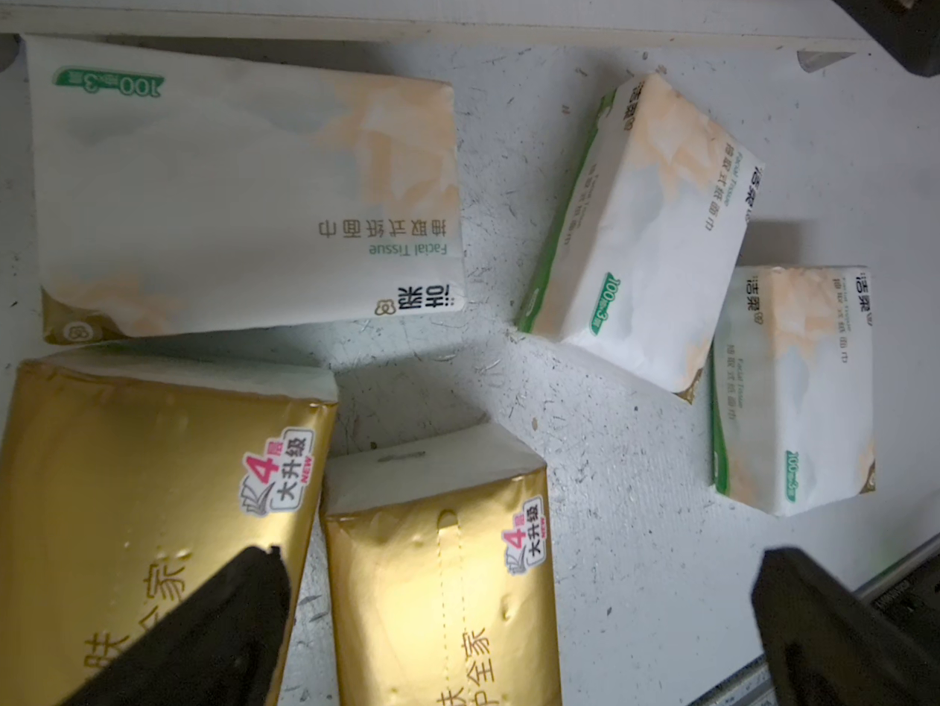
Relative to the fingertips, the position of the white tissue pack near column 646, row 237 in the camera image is higher.
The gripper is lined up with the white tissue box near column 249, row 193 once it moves 9.1 cm to the left and 4.0 cm up.
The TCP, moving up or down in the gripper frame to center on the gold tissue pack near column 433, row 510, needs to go 5.8 cm down.
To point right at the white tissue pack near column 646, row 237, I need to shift 5.9 cm to the right and 0.3 cm up.
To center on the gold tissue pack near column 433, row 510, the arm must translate left.
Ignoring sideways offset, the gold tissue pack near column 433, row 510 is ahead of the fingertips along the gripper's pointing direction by 6.3 cm.
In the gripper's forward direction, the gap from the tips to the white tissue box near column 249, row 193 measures 10.0 cm.
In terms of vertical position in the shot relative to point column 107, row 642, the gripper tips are further up.
